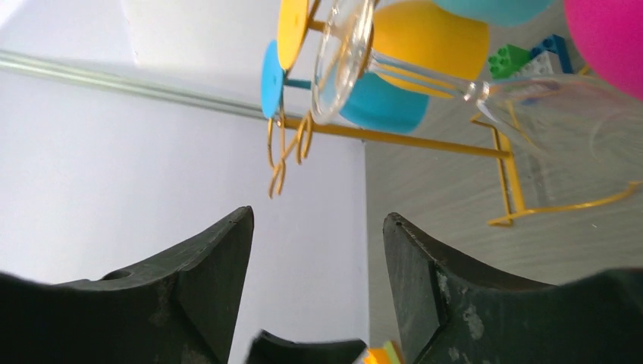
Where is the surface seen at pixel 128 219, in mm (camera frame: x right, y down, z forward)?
(-432, 81, 721)

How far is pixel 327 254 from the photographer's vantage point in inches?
33.95

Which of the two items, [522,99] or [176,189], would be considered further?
[176,189]

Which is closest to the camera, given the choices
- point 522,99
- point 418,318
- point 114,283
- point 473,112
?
point 114,283

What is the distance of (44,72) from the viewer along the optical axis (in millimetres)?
743

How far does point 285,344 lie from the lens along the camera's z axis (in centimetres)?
36.6

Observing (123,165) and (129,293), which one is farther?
(123,165)

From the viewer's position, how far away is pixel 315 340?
78.3 cm

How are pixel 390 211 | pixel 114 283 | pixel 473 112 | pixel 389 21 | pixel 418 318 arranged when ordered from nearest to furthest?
1. pixel 114 283
2. pixel 418 318
3. pixel 389 21
4. pixel 473 112
5. pixel 390 211

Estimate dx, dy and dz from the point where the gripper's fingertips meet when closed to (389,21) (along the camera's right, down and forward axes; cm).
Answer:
(5.6, -14.7, 11.3)

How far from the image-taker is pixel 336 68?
0.153 metres

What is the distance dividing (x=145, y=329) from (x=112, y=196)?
31.20 inches

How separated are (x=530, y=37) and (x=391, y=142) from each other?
0.289 metres

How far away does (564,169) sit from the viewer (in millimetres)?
380

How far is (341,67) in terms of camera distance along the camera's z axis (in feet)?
0.482

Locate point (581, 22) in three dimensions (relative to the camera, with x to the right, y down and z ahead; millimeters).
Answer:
(102, -63, 128)

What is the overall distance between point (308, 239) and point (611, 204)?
635 millimetres

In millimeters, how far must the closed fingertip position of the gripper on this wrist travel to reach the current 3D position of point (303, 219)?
726

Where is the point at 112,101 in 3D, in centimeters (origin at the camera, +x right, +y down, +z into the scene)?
(-51.1, -19.6, 78.7)

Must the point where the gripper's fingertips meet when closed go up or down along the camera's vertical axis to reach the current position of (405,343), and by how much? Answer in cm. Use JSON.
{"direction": "down", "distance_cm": 3.9}

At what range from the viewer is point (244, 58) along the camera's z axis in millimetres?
727

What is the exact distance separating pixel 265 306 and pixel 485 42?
696 mm

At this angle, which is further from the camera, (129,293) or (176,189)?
(176,189)

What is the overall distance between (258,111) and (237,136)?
89 millimetres

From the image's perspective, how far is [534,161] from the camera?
0.417m

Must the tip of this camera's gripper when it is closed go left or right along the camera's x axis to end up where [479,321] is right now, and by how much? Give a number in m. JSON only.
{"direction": "right", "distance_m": 0.032}

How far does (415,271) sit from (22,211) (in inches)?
33.32
